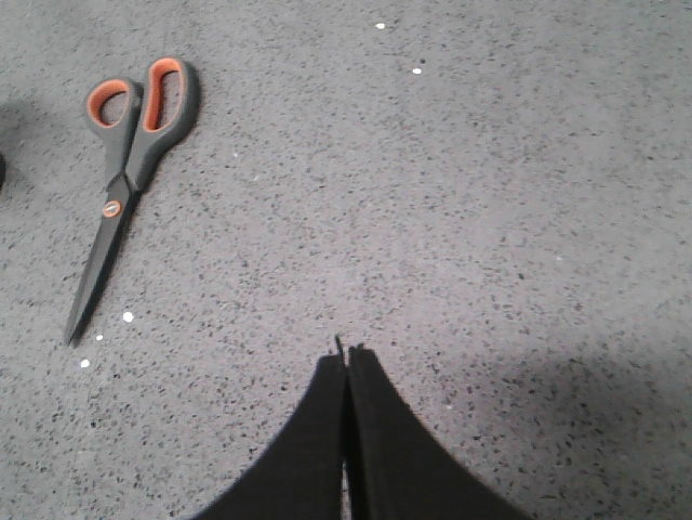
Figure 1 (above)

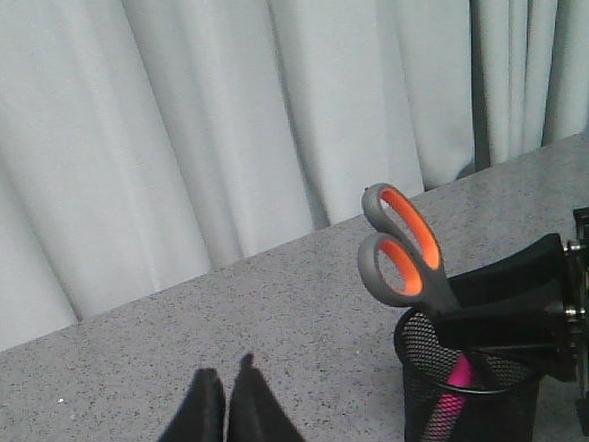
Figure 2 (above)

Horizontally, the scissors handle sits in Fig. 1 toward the left.
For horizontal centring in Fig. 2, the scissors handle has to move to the left.
